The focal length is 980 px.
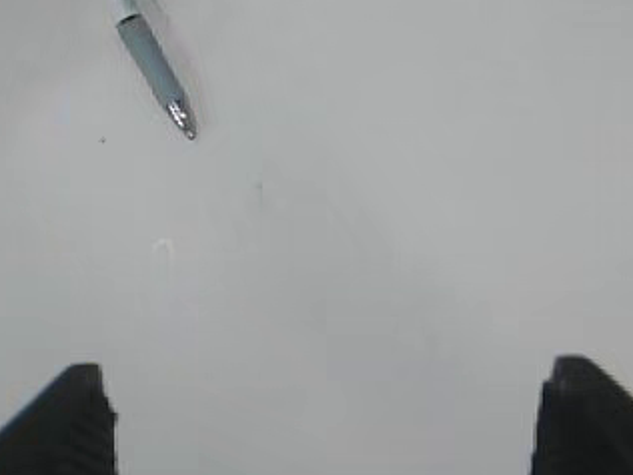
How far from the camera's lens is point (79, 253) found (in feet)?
1.328

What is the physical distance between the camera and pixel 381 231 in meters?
0.409

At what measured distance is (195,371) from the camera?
40.4 centimetres

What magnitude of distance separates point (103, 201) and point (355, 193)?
0.342 feet

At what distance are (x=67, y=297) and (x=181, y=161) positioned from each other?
2.83 inches

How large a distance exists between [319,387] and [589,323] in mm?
115

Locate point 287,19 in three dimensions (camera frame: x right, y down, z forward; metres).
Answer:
(-0.012, -0.093, 0.414)

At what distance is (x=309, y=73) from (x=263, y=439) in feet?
0.500

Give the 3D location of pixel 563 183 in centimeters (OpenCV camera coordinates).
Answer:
(10.4, -2.3, 41.3)

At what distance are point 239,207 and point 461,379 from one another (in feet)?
0.380

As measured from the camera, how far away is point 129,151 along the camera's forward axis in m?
0.408

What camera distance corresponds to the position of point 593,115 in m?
0.416

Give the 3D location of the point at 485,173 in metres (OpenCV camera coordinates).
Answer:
(0.071, -0.027, 0.413)

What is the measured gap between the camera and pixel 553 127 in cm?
41.5

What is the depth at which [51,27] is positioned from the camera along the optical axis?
40.9 centimetres

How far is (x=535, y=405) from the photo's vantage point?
407mm

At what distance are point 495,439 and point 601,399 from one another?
31.0cm

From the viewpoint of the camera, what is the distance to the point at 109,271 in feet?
1.328
